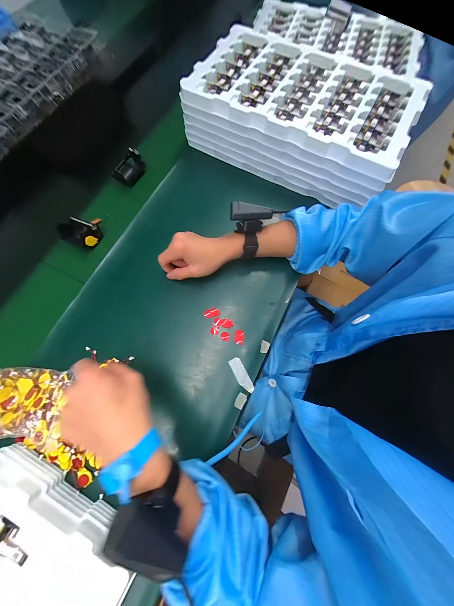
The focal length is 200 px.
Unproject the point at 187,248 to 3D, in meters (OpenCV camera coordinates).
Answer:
(-0.065, -0.090, 0.337)

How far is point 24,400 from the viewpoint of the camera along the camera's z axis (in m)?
0.310

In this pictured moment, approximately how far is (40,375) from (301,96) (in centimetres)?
68.7

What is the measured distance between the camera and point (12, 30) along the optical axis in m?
0.578

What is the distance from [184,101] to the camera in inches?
16.36

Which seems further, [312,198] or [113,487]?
[312,198]

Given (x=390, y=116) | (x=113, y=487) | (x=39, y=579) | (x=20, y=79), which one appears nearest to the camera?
(x=113, y=487)

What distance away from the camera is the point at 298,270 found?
38.8 cm

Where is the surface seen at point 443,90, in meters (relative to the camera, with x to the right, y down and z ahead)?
(0.685, -0.672, 0.644)

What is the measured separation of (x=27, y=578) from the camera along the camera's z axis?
24.7cm

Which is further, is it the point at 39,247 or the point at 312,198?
the point at 39,247

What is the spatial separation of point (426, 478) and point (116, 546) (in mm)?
230

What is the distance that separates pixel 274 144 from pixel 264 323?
13.41 inches

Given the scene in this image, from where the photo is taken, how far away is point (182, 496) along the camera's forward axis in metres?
0.217

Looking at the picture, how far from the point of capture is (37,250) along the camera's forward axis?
634 mm

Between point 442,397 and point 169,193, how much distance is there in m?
0.588

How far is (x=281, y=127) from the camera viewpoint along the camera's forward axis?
359mm

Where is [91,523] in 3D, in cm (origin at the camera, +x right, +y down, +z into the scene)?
(-17.6, 28.7, 26.5)

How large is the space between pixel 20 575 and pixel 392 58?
3.700ft

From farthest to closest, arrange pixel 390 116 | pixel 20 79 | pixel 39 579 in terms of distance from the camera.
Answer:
pixel 20 79 > pixel 390 116 > pixel 39 579

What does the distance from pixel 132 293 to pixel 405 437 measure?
0.465 m

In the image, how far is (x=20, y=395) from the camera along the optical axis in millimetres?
313
